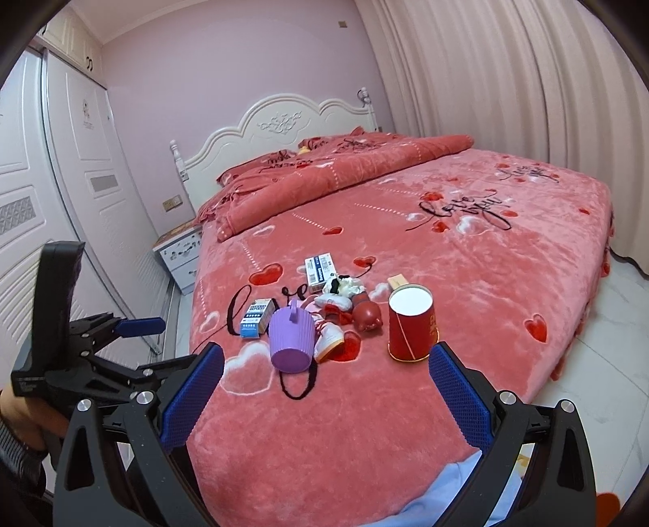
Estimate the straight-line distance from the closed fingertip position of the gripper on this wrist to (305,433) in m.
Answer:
0.18

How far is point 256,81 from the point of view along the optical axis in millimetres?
1599

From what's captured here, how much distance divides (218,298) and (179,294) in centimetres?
153.9

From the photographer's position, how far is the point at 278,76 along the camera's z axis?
164.9 centimetres

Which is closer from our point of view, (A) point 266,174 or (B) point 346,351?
(B) point 346,351

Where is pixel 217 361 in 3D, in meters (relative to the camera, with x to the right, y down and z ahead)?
(-0.049, 0.040, 0.104)

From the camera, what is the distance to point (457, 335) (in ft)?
0.99

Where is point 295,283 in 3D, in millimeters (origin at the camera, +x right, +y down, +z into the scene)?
(-58, 17, 519)

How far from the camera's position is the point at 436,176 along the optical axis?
3.130ft

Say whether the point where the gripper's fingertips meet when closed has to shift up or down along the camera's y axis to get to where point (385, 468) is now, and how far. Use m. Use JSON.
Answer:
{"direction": "down", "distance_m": 0.164}

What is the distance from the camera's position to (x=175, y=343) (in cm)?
131.6

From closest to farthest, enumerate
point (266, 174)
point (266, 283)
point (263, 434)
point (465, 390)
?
point (465, 390) → point (263, 434) → point (266, 283) → point (266, 174)

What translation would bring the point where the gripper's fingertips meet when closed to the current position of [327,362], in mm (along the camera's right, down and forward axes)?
(4, 83, 199)

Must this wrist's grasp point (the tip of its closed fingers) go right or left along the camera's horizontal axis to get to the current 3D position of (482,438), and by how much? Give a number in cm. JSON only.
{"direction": "right", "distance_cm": 5.2}

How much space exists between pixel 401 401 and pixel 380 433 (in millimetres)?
45

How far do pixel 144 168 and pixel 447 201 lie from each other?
7.027ft

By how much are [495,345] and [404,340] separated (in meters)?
0.14

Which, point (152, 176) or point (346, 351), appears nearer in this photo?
point (346, 351)

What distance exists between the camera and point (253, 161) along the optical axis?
6.080ft

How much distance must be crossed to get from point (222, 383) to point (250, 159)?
2.00m

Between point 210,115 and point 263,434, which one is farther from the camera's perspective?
point 210,115

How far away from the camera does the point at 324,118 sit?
6.524 feet

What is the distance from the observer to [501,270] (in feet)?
1.23

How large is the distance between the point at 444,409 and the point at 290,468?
0.18 meters

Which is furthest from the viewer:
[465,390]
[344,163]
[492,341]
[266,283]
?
[344,163]

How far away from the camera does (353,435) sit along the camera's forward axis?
23.1 cm

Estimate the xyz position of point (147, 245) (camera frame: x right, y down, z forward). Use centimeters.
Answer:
(-133.2, -22.5, 154.4)
